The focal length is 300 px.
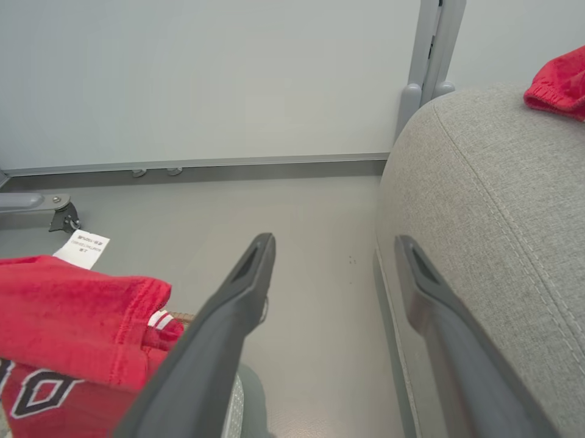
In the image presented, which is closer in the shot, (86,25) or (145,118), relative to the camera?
(86,25)

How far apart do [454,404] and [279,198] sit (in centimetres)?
66.4

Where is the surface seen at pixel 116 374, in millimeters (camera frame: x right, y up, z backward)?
(-99, -88, -177)

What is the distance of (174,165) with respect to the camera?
73.3 centimetres

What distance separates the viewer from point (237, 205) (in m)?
0.709

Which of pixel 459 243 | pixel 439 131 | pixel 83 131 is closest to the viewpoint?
pixel 459 243

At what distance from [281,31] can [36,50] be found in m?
0.442

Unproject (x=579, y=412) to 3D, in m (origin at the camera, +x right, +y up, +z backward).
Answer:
(0.142, -0.097, -0.129)

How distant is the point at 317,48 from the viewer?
53.9 cm

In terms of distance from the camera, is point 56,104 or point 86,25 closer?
point 86,25

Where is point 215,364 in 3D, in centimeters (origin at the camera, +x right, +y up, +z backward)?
(-1.7, -3.2, -6.7)

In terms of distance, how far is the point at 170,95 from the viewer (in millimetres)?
612

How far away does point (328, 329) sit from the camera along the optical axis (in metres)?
0.488

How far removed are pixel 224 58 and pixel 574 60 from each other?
0.519 meters

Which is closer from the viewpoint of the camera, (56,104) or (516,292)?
(516,292)

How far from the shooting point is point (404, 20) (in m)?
0.497

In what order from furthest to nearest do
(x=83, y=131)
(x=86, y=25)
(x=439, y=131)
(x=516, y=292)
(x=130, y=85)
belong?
(x=83, y=131) → (x=130, y=85) → (x=86, y=25) → (x=439, y=131) → (x=516, y=292)

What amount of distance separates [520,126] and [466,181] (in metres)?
0.074

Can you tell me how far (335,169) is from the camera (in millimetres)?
767

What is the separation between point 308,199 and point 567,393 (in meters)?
0.592

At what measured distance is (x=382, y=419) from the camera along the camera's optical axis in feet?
1.289

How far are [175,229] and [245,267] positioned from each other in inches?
24.70

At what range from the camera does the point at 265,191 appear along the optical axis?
2.408 feet
